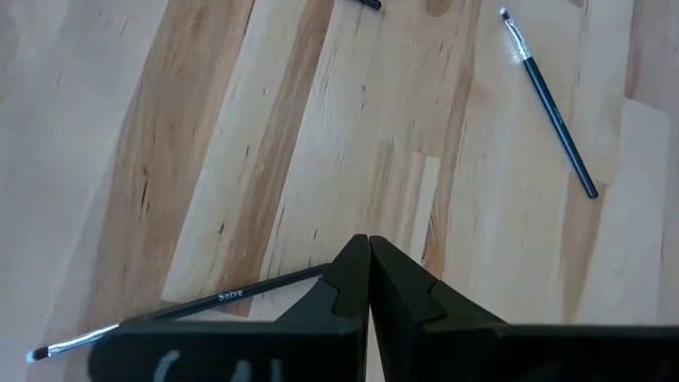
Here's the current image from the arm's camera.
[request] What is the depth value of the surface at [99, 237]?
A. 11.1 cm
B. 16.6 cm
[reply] B
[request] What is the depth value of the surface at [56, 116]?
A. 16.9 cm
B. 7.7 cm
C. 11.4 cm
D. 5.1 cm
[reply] A
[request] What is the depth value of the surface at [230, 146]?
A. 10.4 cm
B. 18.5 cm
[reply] B
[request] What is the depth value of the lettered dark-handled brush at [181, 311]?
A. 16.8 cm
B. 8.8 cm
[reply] A
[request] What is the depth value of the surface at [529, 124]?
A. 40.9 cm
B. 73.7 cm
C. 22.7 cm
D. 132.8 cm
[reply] C
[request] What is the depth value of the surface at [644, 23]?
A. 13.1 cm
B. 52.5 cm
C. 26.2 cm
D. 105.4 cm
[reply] C
